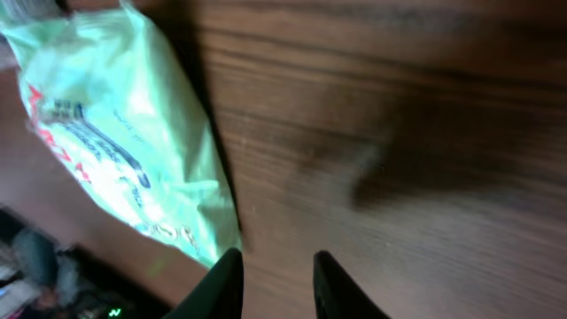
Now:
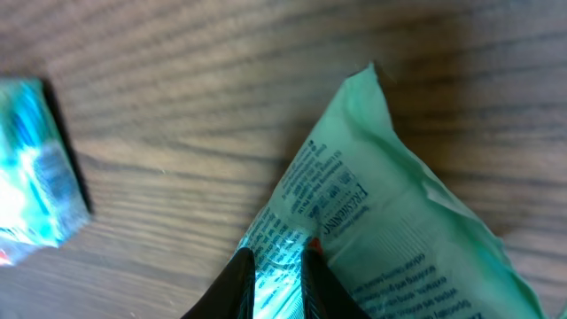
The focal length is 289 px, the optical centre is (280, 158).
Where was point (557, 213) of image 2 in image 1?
out of view
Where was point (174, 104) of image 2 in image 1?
out of view
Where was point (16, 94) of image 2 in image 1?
out of view
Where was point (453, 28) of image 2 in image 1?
out of view
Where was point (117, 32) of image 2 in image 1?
out of view
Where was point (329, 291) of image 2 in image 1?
on the gripper
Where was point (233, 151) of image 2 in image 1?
out of view
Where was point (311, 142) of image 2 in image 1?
out of view
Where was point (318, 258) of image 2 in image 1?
on the gripper
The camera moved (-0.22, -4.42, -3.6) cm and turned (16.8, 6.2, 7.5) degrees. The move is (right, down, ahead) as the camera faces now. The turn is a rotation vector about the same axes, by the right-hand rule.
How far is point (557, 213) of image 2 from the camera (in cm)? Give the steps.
Same point in image 1: out of view, so can't triangulate
Depth by eye ≈ 7.8 cm
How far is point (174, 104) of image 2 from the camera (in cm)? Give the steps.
Same point in image 1: out of view, so can't triangulate
Depth by eye ≈ 10.8 cm
